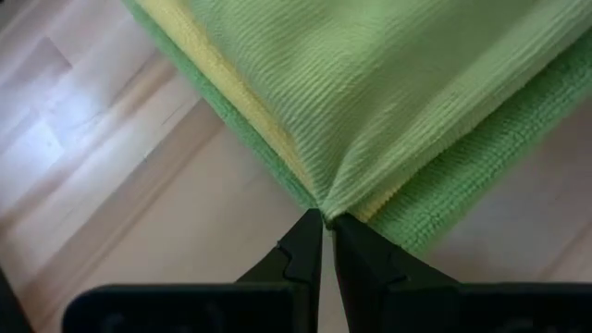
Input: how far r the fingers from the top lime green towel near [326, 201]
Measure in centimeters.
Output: 1.3 cm.
